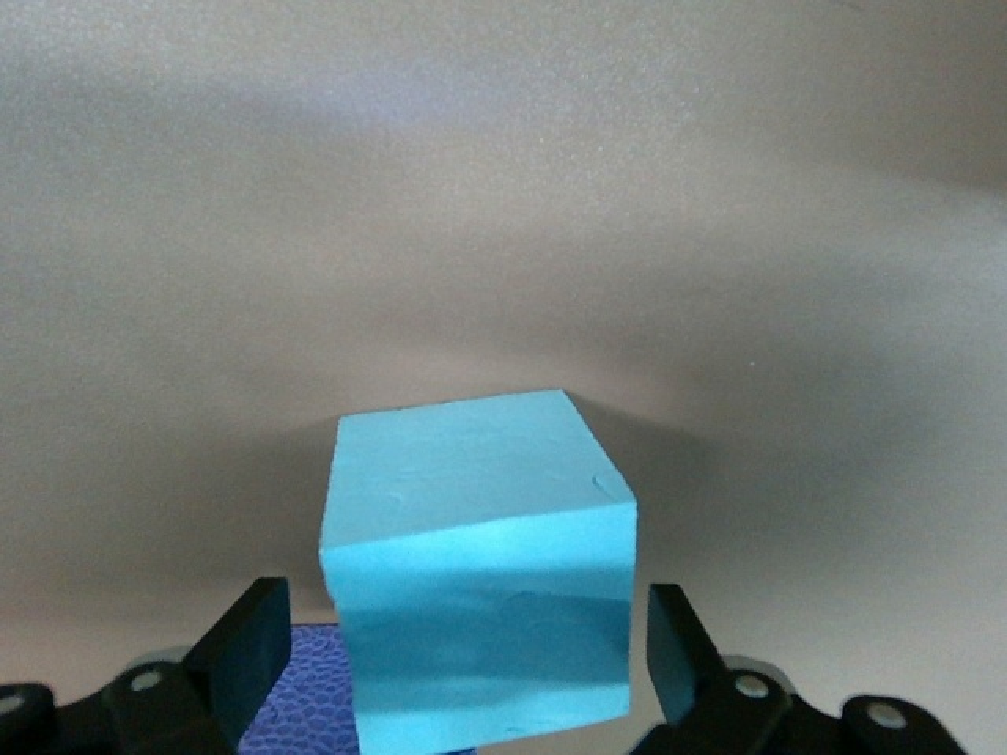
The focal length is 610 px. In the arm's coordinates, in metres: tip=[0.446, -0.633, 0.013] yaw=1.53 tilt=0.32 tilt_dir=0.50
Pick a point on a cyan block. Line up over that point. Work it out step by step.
Cyan block: pixel (479, 574)
Spot straight below the gripper: (470, 614)
Error right in the image ~ -0.001 m
Error up in the image ~ 0.040 m
Image right, in the arm's axes = (cos(yaw), sin(yaw)) = (cos(1.53), sin(1.53)) = (0.041, 0.999)
Image up, in the arm's axes = (-sin(yaw), cos(yaw)) = (-0.999, 0.041)
Move = error right * image right + error up * image up = -0.001 * (0.041, 0.999) + 0.040 * (-0.999, 0.041) = (-0.040, 0.001) m
Target = tip + move = (0.446, -0.633) + (-0.040, 0.001) = (0.406, -0.632) m
Distance to move = sqrt((-0.040)**2 + 0.001**2) = 0.040 m
Lined up already (within 0.02 m)? 0.040 >= 0.02, so no
